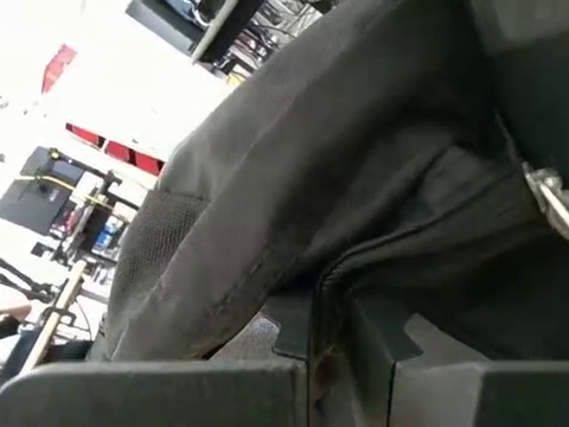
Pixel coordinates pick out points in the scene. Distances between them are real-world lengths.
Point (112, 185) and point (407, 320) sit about 319.6 cm from each other.
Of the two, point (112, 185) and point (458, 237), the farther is point (112, 185).
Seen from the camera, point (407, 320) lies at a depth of 7.1 cm.
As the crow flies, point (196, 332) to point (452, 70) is 9.1 cm.
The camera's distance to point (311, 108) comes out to 9.4 cm.
